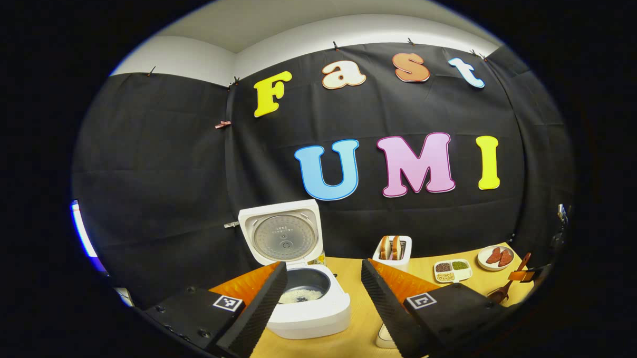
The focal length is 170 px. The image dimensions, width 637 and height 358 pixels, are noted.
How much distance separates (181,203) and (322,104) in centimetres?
97.3

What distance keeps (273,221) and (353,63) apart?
944mm

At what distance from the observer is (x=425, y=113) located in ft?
2.010

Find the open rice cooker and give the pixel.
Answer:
(309, 303)

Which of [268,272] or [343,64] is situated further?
[343,64]

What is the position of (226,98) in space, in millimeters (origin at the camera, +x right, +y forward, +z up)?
(-691, 1001, 699)

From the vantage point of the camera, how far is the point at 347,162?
0.775 meters

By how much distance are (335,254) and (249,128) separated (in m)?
0.983

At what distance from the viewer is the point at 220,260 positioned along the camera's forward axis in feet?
2.672

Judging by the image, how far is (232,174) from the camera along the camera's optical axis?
0.995 metres

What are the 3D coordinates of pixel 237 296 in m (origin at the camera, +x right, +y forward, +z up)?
(-0.052, 0.072, -0.083)

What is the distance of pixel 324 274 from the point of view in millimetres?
438

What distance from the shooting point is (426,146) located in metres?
0.630

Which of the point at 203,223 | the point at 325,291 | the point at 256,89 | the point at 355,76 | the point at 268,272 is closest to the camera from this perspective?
the point at 268,272

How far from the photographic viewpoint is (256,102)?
92.1cm

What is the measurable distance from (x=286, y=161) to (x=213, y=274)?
92.3 centimetres

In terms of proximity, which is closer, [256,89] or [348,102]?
[348,102]

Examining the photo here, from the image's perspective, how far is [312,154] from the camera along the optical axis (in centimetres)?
82.8
